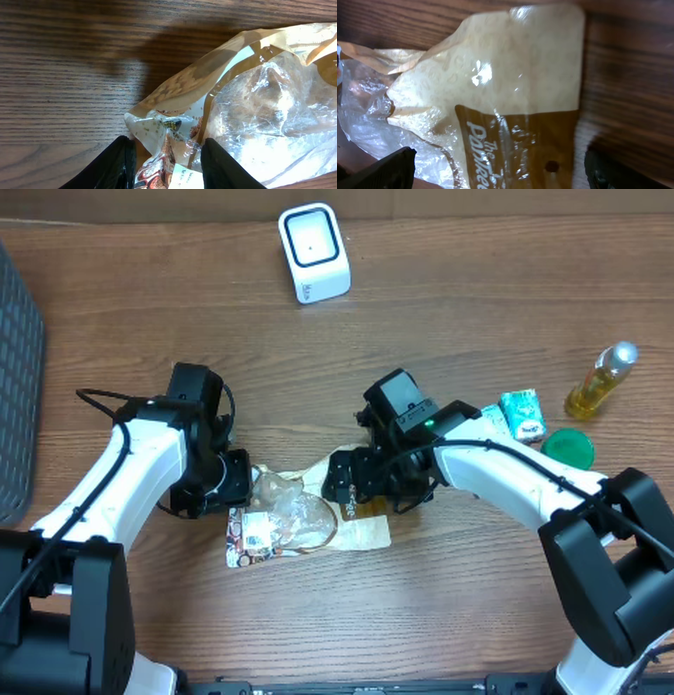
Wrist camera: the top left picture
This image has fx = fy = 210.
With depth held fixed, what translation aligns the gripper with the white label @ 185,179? Right 0.9 centimeters, down 1.1 centimeters
